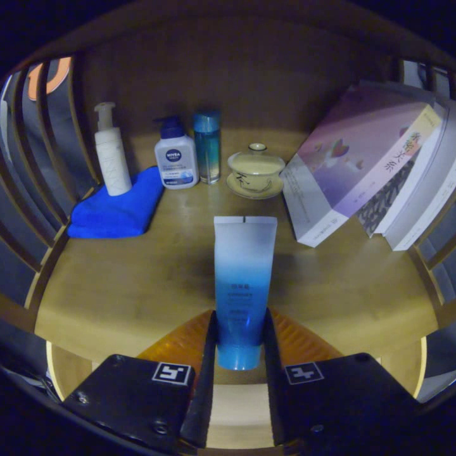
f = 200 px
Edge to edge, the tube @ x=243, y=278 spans 3.2 cm.
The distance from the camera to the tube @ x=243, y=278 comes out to 11.6 cm.
